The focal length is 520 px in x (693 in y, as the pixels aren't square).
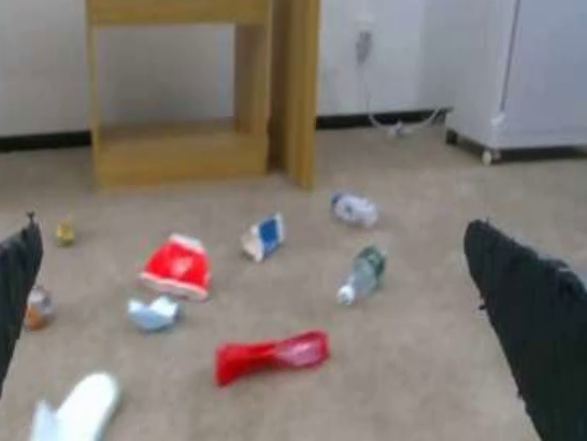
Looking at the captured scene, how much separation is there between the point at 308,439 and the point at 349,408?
0.319 ft

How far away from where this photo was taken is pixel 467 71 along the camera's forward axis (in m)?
2.116

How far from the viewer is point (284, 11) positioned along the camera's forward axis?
1.754m

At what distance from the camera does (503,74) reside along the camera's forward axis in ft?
6.385

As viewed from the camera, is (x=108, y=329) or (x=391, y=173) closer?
(x=108, y=329)

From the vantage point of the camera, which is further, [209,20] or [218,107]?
[218,107]

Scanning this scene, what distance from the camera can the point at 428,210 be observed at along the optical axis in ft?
5.301

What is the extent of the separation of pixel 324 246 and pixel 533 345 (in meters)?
1.247

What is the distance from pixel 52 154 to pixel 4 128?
20.5cm

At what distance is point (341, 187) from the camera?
173.1 centimetres

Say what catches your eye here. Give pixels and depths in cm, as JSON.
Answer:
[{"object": "carton", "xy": [176, 269], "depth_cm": 110.5}]

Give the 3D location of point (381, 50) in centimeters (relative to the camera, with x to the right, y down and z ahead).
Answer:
(37.2, -56.3, 237.3)

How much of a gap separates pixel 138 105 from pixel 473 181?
1.266 metres

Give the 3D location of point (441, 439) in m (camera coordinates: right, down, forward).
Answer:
(0.222, 0.253, 0.823)

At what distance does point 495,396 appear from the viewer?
3.033 feet

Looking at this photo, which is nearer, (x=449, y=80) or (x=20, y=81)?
(x=20, y=81)

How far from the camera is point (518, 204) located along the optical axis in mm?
1713

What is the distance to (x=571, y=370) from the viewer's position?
0.101 metres
